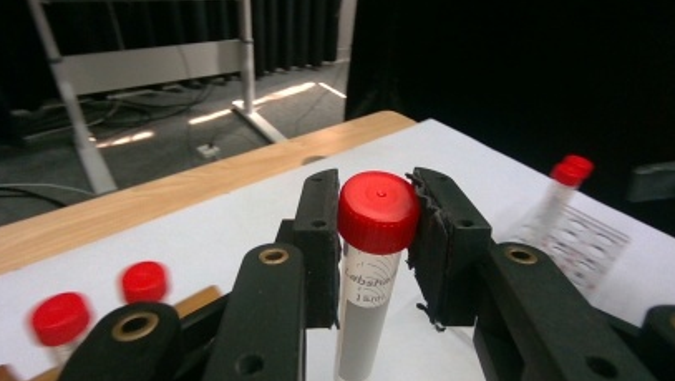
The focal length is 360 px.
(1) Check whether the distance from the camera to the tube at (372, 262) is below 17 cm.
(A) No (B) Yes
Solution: (B)
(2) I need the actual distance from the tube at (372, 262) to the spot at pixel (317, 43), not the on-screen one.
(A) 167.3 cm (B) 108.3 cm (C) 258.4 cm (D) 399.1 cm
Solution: (C)
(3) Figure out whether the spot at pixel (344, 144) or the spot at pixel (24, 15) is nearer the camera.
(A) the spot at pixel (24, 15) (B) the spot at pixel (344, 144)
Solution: (B)
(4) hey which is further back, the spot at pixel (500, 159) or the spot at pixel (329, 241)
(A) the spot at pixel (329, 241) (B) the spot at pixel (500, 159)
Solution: (B)
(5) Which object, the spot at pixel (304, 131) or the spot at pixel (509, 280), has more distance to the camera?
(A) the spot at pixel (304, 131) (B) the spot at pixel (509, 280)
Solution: (A)
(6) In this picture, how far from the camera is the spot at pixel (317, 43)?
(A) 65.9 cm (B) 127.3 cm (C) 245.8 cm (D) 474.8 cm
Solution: (C)
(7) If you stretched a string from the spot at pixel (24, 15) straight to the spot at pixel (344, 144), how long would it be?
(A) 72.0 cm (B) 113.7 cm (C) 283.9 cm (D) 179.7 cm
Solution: (D)
